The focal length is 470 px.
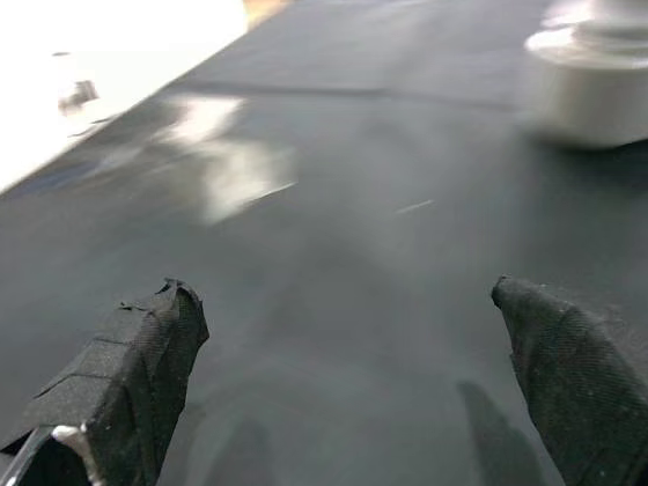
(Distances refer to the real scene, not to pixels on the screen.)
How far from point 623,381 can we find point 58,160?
0.301m

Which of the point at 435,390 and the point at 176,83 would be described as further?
the point at 176,83

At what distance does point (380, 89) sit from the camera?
319 millimetres

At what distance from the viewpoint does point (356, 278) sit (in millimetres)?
185

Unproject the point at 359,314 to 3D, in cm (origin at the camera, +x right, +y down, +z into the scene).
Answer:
(1.3, 2.6, 17.1)

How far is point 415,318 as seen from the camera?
166mm

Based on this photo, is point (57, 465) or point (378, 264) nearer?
point (57, 465)

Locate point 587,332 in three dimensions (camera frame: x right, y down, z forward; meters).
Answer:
(0.042, 0.014, 0.076)

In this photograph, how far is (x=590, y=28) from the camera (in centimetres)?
20.1

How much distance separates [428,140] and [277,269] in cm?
12.2

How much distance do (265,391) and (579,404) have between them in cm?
9.7

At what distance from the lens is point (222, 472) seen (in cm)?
13.2

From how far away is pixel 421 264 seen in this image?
0.188 m

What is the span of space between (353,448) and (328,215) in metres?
0.110

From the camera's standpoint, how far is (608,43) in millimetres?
199

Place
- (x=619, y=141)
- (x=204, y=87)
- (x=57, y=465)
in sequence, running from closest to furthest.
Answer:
(x=57, y=465), (x=619, y=141), (x=204, y=87)

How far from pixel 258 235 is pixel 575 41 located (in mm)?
161

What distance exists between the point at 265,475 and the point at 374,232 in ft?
0.357

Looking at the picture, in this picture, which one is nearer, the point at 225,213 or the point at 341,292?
the point at 341,292

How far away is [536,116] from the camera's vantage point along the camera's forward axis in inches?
9.48

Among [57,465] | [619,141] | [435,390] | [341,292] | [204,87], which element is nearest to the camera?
[57,465]

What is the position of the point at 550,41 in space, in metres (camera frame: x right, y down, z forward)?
(0.104, -0.092, 0.222)

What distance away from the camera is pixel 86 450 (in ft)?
0.199
